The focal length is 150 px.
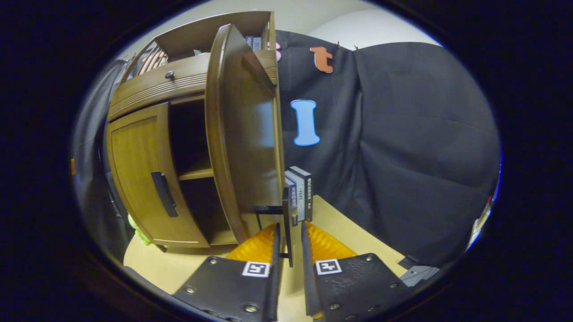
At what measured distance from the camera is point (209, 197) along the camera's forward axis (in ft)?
2.181

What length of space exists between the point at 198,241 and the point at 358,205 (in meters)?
1.195

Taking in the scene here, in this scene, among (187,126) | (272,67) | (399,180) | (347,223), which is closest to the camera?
(272,67)

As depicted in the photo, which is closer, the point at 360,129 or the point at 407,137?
the point at 407,137

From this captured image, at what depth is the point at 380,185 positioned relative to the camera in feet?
2.766

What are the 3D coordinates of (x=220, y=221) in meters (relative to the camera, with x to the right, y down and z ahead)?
(-0.280, 0.273, 0.516)

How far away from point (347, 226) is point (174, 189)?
68.8 centimetres

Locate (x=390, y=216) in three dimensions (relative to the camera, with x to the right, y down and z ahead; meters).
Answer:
(0.738, 0.421, 0.765)

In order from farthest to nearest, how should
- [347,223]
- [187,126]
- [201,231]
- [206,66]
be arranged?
[347,223] → [187,126] → [201,231] → [206,66]

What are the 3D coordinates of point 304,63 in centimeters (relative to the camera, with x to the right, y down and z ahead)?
(11.6, -75.4, 72.5)

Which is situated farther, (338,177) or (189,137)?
(338,177)

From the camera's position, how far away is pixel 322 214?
2.370ft

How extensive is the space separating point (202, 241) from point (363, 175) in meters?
1.138

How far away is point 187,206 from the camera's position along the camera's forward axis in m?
0.307

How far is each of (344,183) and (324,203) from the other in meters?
0.327

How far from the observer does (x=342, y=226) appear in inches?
22.92

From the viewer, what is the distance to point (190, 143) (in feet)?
1.709

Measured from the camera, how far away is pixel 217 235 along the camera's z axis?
421 mm

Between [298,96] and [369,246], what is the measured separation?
3.108 feet

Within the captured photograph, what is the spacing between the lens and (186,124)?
484 mm

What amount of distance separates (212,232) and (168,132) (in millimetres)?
427

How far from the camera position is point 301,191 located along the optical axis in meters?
0.616

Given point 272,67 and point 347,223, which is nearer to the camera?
point 272,67
